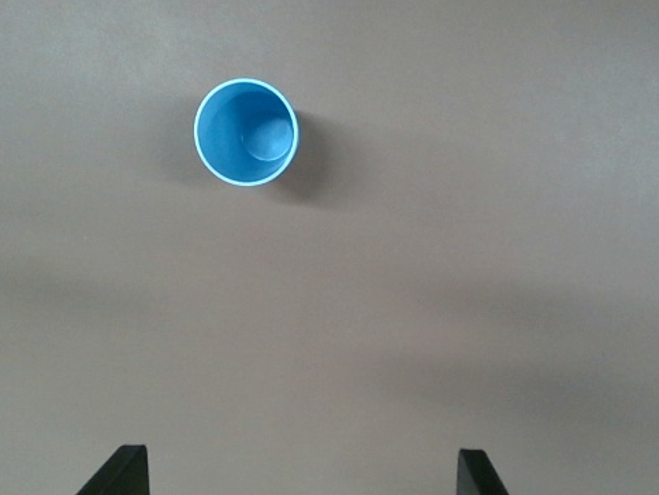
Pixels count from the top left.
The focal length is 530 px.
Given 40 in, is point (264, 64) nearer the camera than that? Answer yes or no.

yes

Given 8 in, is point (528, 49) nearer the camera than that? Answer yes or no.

no

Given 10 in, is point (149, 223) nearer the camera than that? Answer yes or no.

no

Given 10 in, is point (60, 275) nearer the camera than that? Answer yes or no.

no

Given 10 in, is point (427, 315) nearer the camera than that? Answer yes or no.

no

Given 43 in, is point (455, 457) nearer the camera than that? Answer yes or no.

yes

